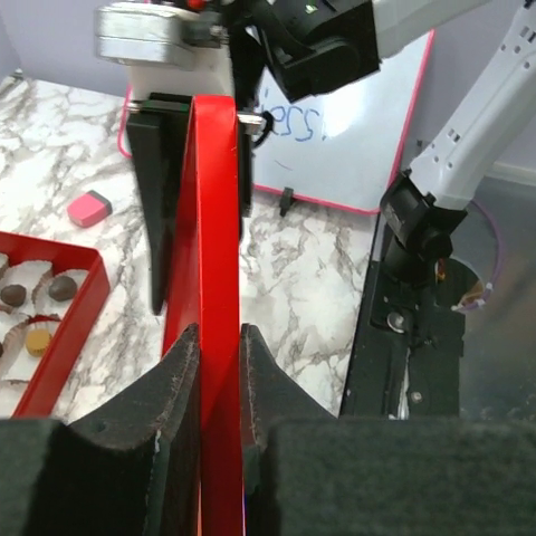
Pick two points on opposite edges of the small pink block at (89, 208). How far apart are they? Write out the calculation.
True span ~ 5.5 cm
Opposite edges: (72, 220), (105, 198)
Span in the image = sqrt((105 - 72)**2 + (220 - 198)**2) = 40 px
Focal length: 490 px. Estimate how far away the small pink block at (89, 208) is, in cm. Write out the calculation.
Distance from the camera = focal length * true span / span in the image = 490 * 5.5 / 40 = 67.4 cm
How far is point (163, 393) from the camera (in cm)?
9.0
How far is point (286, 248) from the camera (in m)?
0.673
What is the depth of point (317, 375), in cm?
54.7
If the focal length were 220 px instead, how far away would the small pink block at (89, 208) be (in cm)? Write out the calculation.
Distance from the camera = focal length * true span / span in the image = 220 * 5.5 / 40 = 30.2 cm
